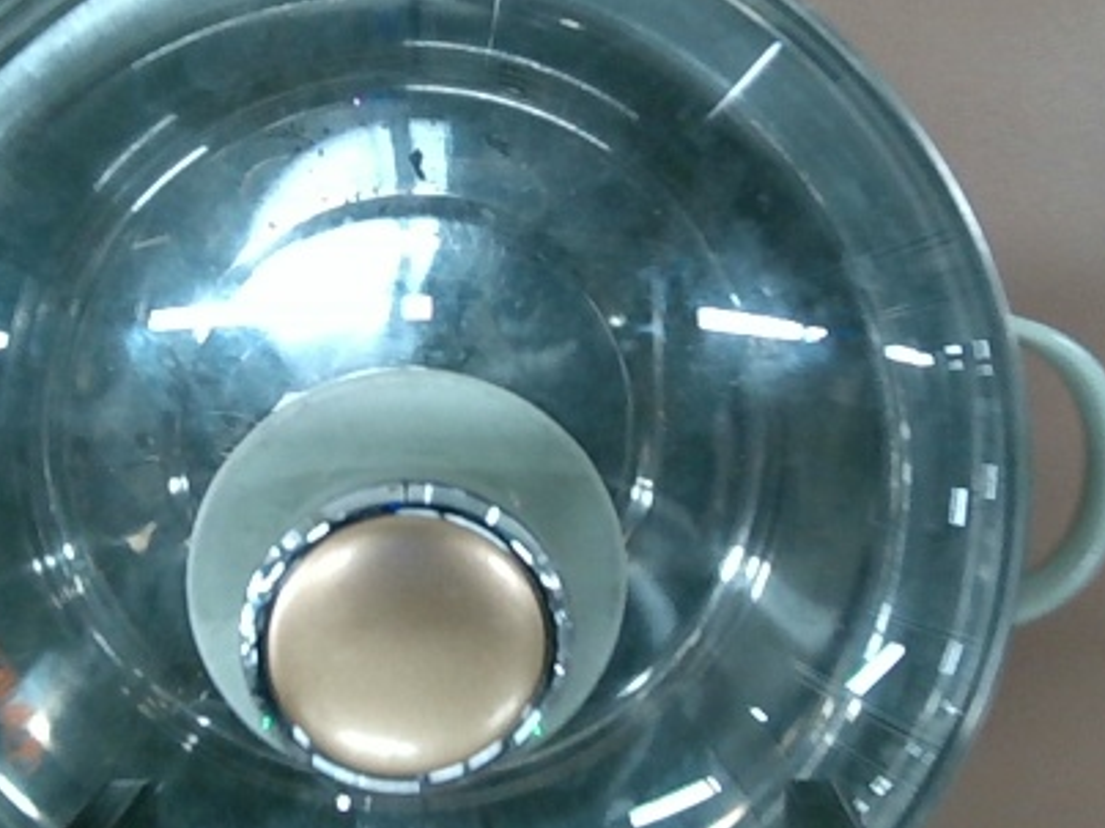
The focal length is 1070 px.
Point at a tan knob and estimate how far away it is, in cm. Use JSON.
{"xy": [404, 651], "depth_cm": 14.4}
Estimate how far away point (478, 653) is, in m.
0.14
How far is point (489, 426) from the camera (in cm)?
16.6
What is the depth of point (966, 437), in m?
0.21
